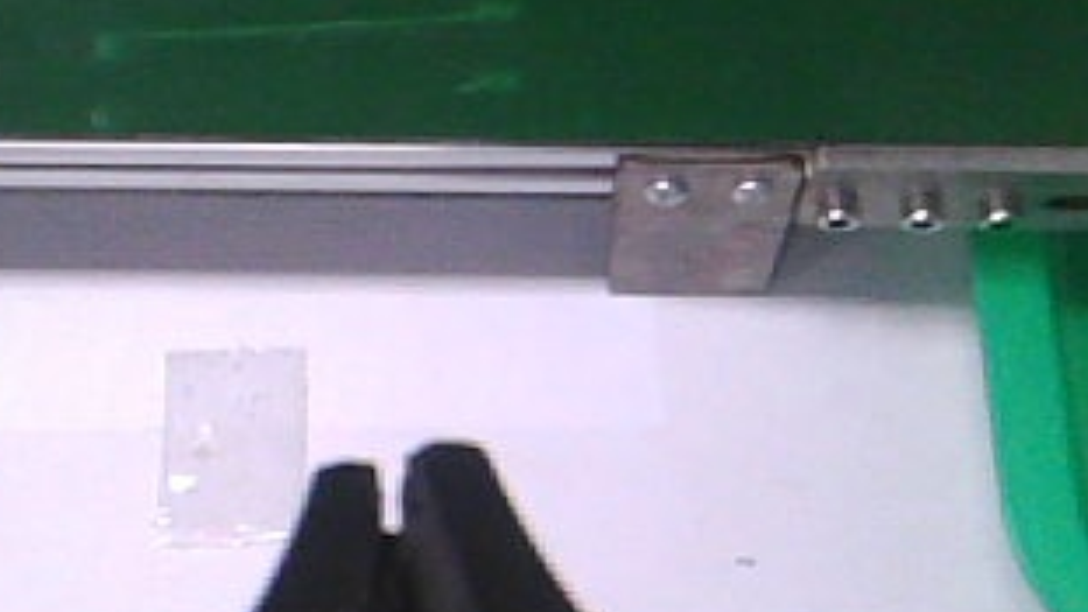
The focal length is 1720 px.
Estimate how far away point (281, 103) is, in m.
0.317
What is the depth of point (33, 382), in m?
0.370
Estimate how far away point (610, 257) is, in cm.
35.2
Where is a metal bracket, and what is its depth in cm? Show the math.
Position in the image: (701, 222)
Edges: (613, 223), (788, 223)
Apparent span = 788 − 613 = 175 px
Physical span ≈ 3.3 cm
Distance = focal length × physical span / apparent span = 1720 × 3.3 / 175 = 32.4 cm
